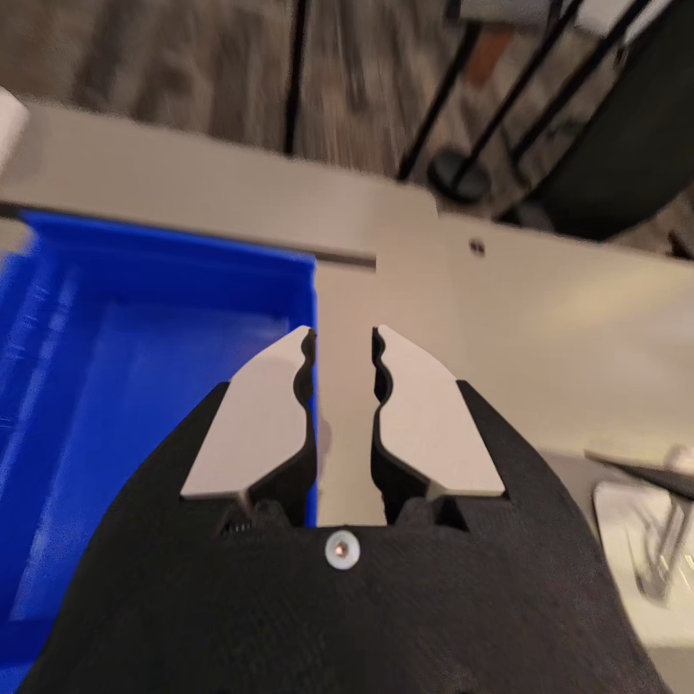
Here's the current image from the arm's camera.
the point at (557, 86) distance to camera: 2.618 m
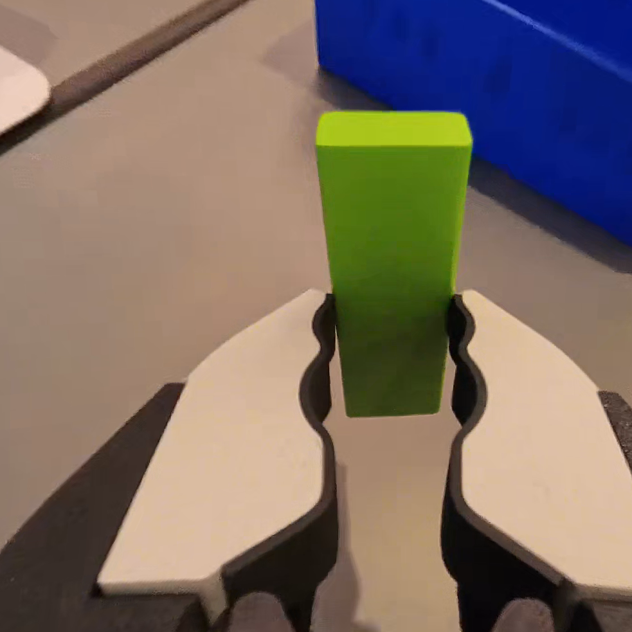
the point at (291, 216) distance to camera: 0.316 m
